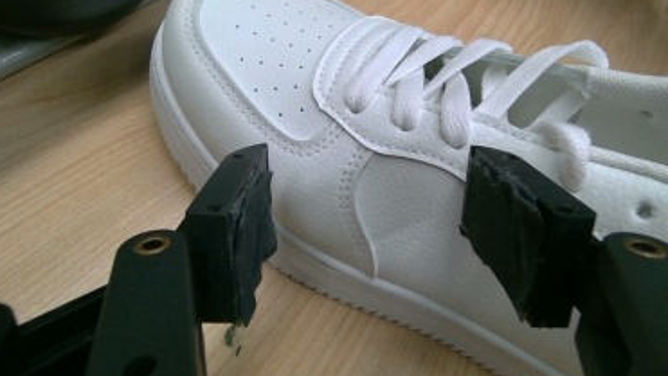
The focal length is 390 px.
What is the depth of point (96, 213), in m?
0.151
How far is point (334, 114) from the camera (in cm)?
12.6
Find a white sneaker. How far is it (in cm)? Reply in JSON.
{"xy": [288, 72], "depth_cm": 13.4}
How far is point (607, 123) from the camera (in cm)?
12.9
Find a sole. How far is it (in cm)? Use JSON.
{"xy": [373, 295], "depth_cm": 14.5}
